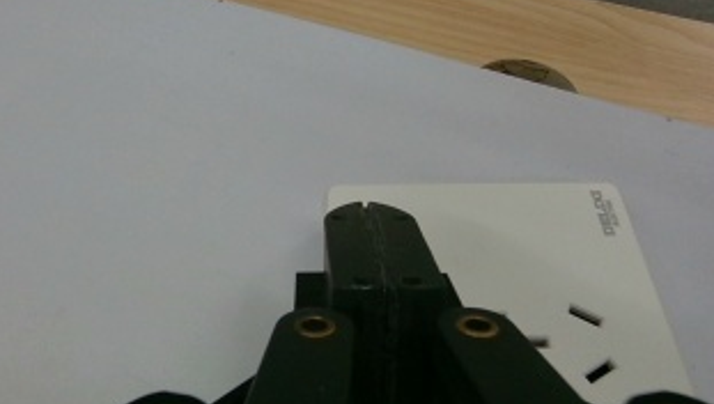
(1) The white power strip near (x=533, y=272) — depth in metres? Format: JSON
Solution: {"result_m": 0.133}
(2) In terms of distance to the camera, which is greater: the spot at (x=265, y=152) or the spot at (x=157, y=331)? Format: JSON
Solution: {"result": "spot at (x=265, y=152)"}
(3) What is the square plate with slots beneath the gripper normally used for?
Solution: It is normally used for plugging in electrical devices to give them power.
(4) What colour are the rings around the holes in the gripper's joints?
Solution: Brassy gold
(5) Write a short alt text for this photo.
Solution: A closed robot gripper hovers over a wall socket plate lying on a pale surface.
